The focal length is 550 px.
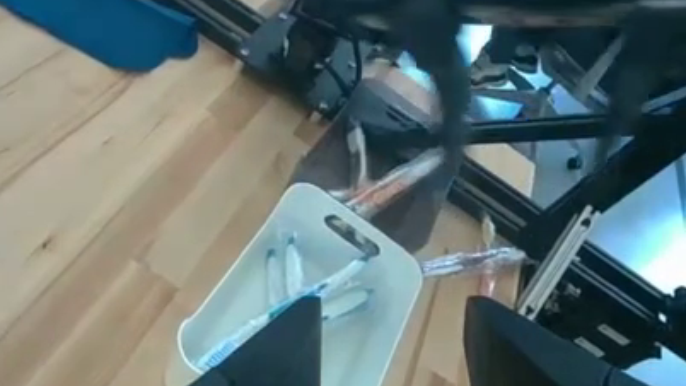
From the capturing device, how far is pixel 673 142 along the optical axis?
54.0cm

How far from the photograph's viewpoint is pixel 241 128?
59.4cm

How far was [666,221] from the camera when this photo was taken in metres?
2.85

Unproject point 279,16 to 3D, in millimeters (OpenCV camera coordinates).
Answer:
(-79, -218, 694)

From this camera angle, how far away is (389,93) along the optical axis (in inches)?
25.31

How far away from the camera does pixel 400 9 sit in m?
0.25

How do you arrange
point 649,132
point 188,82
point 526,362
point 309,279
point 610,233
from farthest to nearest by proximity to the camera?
1. point 610,233
2. point 188,82
3. point 649,132
4. point 309,279
5. point 526,362

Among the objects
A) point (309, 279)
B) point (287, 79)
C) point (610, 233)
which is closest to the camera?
point (309, 279)

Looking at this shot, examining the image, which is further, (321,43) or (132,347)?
(321,43)

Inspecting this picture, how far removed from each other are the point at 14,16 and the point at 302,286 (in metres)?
0.39

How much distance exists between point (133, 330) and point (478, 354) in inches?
14.89

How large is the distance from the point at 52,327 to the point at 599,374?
408mm

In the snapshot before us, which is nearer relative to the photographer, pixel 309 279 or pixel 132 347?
pixel 132 347

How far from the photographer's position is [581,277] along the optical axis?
693 millimetres

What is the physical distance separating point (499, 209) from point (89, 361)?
499 millimetres

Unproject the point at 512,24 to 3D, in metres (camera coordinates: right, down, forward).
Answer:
(0.074, -0.073, 0.242)

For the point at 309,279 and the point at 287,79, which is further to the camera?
the point at 287,79

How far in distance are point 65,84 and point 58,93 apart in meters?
0.01

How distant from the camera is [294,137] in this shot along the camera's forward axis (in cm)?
62.6

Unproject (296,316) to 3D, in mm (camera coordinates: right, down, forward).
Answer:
(-8, 21, 93)

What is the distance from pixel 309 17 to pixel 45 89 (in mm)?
276

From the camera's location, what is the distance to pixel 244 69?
0.65 metres

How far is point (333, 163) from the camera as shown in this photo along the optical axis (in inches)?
23.90
